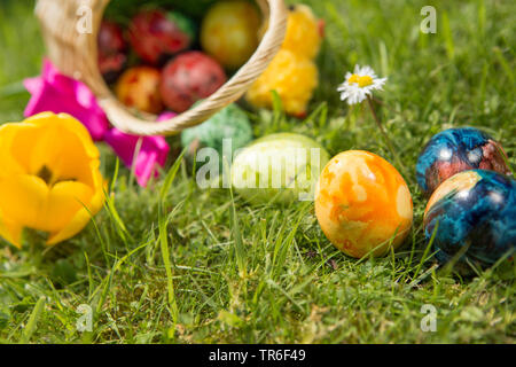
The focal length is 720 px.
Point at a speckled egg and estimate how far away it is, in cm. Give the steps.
Location: (362, 204)
Endpoints: (341, 153), (384, 254)
Size in pixels = sqrt((384 - 341)**2 + (254 - 153)**2) = 110 px
Physical size ~ 5.8 cm
Distance from the camera = focal length * physical size / size in pixels = 720 * 5.8 / 110 = 38.0 cm
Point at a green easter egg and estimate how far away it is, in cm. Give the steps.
Location: (279, 169)
Endpoints: (232, 180), (329, 156)
Size in pixels = sqrt((329 - 232)**2 + (180 - 156)**2) = 100 px
Physical size ~ 6.1 cm
Distance from the camera = focal length * physical size / size in pixels = 720 * 6.1 / 100 = 43.9 cm
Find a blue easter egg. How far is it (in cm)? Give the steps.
Location: (458, 156)
Endpoints: (416, 168), (499, 145)
Size in pixels = sqrt((499 - 416)**2 + (168 - 145)**2) = 86 px
Physical size ~ 4.7 cm
Distance from the camera = focal length * physical size / size in pixels = 720 * 4.7 / 86 = 39.3 cm
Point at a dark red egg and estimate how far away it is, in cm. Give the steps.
Location: (189, 80)
Endpoints: (162, 98), (218, 63)
Size in pixels = sqrt((218 - 162)**2 + (98 - 63)**2) = 66 px
Physical size ~ 4.7 cm
Distance from the camera = focal length * physical size / size in pixels = 720 * 4.7 / 66 = 51.3 cm
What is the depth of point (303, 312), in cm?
37.0
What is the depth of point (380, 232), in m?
0.380
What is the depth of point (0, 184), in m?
0.420
